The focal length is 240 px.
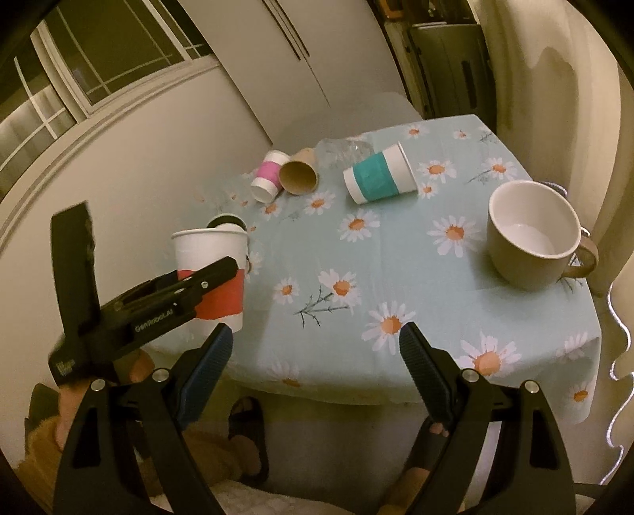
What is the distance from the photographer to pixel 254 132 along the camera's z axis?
1.479m

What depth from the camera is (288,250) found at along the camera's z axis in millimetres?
356

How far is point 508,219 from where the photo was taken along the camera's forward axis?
0.624 feet

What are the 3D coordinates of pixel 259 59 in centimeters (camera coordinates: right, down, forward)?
(-34.1, -127.4, 109.3)

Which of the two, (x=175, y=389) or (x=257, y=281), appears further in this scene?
(x=257, y=281)

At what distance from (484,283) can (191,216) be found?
2.354ft

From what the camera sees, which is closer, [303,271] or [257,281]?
[303,271]

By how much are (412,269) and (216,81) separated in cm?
162.3

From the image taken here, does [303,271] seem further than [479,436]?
Yes

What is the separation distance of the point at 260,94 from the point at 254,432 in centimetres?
178.1

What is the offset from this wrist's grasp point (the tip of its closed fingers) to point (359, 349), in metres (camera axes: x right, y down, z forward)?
(0.043, 0.047, 0.094)

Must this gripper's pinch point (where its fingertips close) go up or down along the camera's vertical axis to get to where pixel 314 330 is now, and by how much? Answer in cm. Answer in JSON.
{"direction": "down", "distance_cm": 3.6}

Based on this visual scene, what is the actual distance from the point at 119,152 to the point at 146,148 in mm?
141

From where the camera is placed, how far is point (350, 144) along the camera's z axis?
353mm

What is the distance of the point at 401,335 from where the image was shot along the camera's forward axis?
0.371ft

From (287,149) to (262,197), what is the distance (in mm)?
365

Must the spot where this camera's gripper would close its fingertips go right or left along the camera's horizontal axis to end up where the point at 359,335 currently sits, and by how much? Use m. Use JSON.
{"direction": "right", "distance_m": 0.044}

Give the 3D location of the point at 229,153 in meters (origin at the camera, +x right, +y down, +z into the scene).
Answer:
(-0.490, -0.636, 1.256)

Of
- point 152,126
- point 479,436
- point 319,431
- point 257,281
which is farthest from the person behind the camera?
point 152,126

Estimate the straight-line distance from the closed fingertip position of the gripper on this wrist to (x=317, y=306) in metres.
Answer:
0.147

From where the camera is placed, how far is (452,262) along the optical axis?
23.1 centimetres

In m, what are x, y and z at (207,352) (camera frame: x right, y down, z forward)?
(-0.043, 0.036, 0.088)

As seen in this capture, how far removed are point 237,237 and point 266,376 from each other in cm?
16.6

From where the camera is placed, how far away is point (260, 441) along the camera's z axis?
55.5 cm

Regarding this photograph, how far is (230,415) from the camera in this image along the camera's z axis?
24.80 inches

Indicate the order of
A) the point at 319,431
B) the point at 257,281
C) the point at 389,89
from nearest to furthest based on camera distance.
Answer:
the point at 257,281, the point at 319,431, the point at 389,89

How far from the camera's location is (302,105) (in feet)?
4.444
